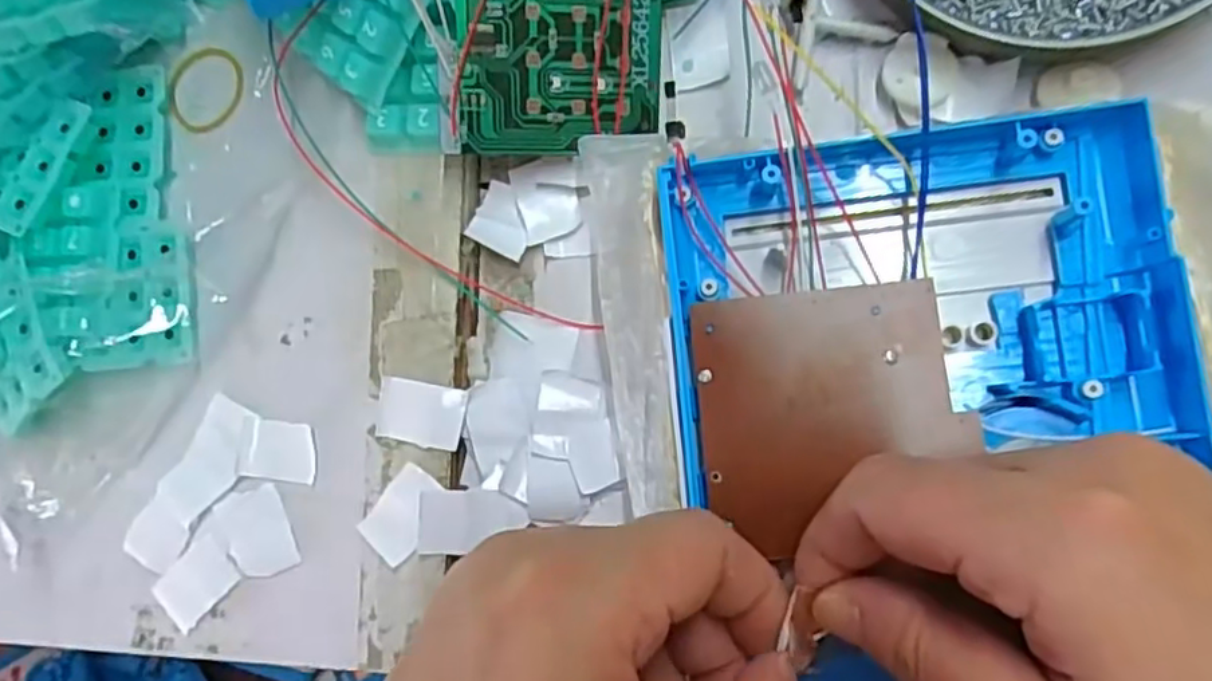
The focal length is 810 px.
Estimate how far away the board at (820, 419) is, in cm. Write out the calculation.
Endpoints: (701, 451), (977, 417)
Physical span ≈ 7.7 cm
Span in pixels = √((977 - 701)² + (451 - 417)²) = 278 px
Depth = focal length × physical span / span in pixels = 810 × 7.7 / 278 = 22.4 cm
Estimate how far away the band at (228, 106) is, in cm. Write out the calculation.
Endpoints: (206, 46), (206, 133)
Physical span ≈ 3.2 cm
Span in pixels = 133 - 46 = 87 px
Depth = focal length × physical span / span in pixels = 810 × 3.2 / 87 = 29.8 cm
